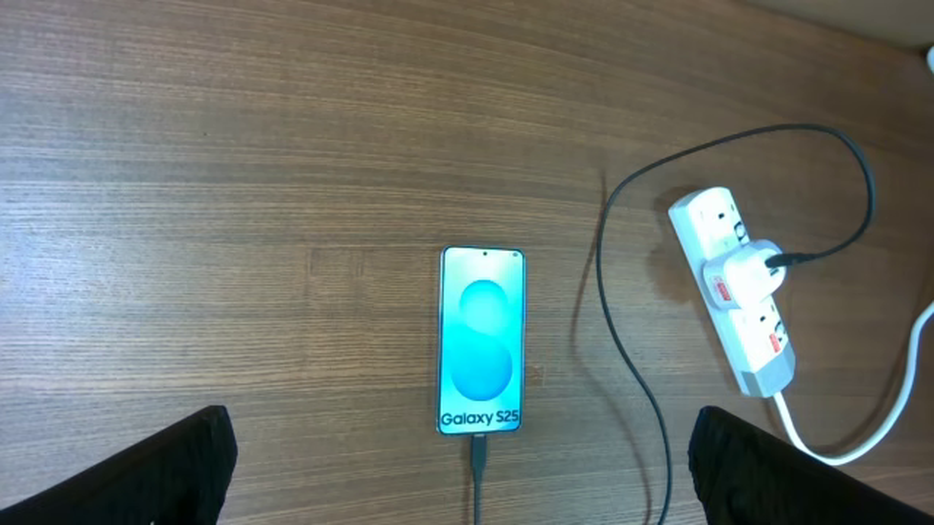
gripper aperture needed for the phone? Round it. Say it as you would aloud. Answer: Seven centimetres
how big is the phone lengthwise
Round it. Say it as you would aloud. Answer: Fourteen centimetres
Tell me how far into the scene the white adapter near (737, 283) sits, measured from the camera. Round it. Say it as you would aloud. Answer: Forty centimetres
